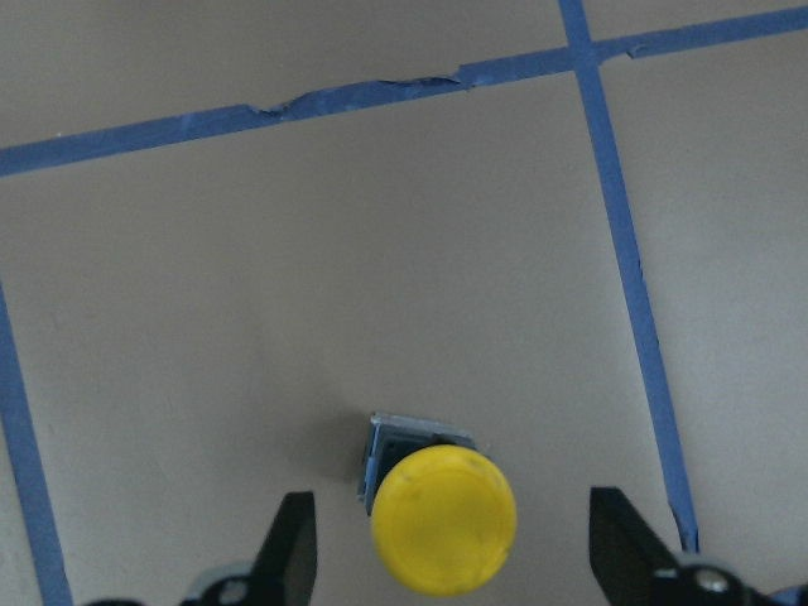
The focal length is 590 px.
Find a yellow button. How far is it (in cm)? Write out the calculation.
Pixel: (445, 505)
Endpoints: (371, 520), (515, 520)
Span in pixels = 515 − 371 = 144 px
Physical span ≈ 3.8 cm
Distance = focal length × physical span / span in pixels = 590 × 3.8 / 144 = 15.6 cm
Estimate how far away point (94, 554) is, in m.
0.213
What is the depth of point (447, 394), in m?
0.229
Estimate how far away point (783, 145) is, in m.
0.247
